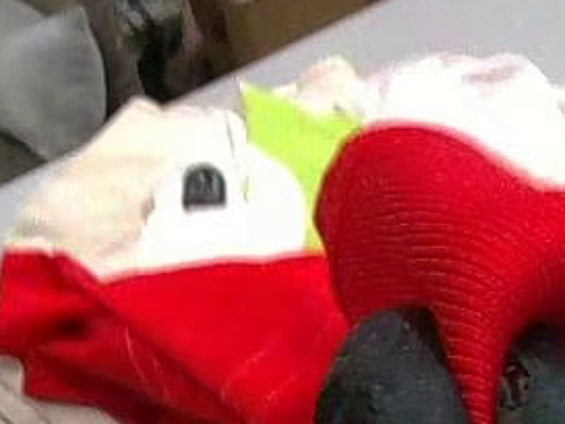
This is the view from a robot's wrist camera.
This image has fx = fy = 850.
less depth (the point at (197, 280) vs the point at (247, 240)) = point at (197, 280)
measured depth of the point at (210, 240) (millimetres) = 401
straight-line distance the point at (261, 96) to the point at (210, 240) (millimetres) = 140
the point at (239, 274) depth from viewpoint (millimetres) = 337
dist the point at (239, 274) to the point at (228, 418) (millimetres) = 68
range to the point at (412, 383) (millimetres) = 67
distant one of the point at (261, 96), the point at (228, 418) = point at (261, 96)
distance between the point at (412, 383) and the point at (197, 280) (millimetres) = 273
